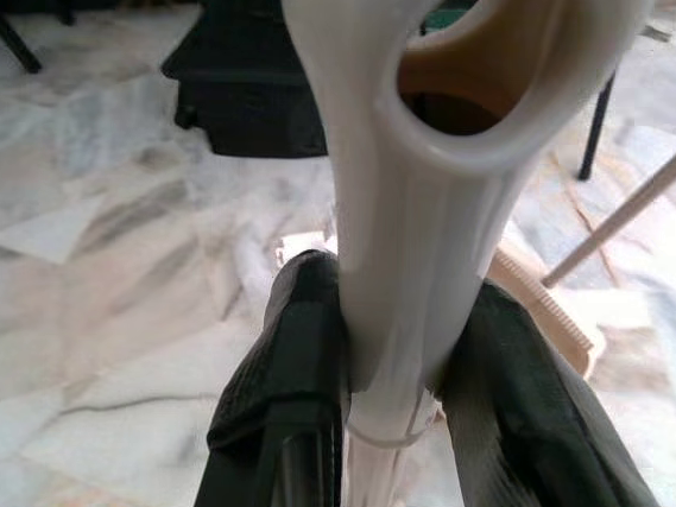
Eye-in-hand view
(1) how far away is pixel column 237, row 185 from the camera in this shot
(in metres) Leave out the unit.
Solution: 1.061
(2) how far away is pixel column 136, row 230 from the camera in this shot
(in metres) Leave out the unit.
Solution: 1.026
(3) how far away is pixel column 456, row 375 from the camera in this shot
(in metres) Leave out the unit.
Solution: 0.078
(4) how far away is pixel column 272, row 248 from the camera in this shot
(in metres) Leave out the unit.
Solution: 0.957
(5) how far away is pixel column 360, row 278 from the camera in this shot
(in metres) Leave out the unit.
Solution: 0.068
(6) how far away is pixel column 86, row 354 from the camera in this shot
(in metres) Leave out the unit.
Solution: 0.886
